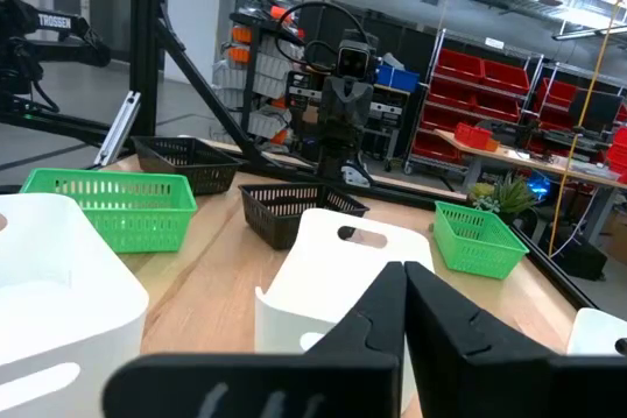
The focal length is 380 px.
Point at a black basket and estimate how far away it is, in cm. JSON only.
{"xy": [198, 167], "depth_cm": 53.5}
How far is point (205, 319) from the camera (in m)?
0.332
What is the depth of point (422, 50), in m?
4.019
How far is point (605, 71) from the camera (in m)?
4.354
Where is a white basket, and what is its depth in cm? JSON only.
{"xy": [69, 297], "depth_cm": 31.6}
